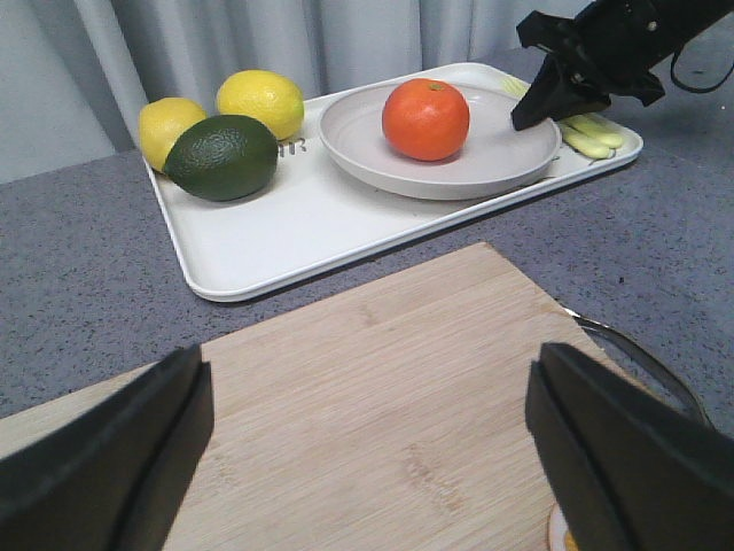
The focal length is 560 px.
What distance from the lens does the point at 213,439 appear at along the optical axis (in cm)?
26.1

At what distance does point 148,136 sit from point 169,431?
41.8 cm

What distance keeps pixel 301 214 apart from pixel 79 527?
0.371 metres

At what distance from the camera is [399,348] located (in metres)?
0.298

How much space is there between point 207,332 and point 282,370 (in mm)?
74

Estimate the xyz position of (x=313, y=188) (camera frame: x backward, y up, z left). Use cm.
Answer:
(-46.5, 5.1, 4.5)

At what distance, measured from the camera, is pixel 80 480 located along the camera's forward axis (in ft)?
0.224

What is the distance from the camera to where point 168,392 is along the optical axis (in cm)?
9.1

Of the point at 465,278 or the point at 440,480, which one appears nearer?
the point at 440,480

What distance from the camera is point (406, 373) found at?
0.932ft

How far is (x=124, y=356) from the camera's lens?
1.085ft

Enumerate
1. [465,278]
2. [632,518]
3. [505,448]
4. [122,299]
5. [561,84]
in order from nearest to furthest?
1. [632,518]
2. [505,448]
3. [465,278]
4. [122,299]
5. [561,84]

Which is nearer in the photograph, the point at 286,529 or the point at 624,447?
the point at 624,447

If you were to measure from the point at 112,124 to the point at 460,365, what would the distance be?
442mm

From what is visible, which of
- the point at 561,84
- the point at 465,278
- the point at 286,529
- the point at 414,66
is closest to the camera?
the point at 286,529

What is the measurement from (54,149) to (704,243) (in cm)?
54.4

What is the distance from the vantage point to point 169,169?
0.426 meters

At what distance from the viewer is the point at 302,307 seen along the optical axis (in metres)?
0.354

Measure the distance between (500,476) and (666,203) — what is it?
0.271m

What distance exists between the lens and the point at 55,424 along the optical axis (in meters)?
0.274

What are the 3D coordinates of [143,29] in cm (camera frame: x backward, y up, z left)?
(-54.7, 21.3, 21.6)

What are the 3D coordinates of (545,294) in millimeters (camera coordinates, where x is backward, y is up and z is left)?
(-321, -25, -101)

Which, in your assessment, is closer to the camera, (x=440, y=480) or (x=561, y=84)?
(x=440, y=480)
